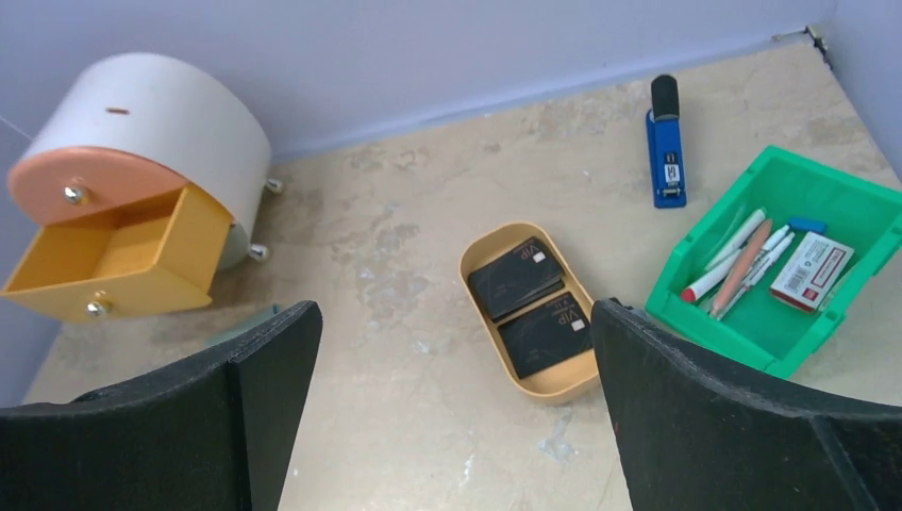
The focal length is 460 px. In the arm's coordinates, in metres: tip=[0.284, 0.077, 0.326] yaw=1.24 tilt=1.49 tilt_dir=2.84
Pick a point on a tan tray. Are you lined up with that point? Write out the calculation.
Tan tray: at (555, 390)
Where the gripper would land if it went straight down: (574, 474)
Error right in the picture ≈ -0.006 m
Error up in the picture ≈ 0.073 m
Picture right, in the arm's axes = (cos(yaw), sin(yaw)) = (cos(1.24), sin(1.24)) = (0.325, 0.946)
Picture up, in the arm's axes = (-sin(yaw), cos(yaw)) = (-0.946, 0.325)
Move = error right × picture right + error up × picture up = -0.006 × (0.325, 0.946) + 0.073 × (-0.946, 0.325) = (-0.071, 0.018) m
Target = tip + move = (0.284, 0.077) + (-0.071, 0.018) = (0.213, 0.095) m
Distance to move = √((-0.071)² + 0.018²) = 0.073 m
Lined up (within 0.02 m)? 0.073 ≥ 0.02, so no
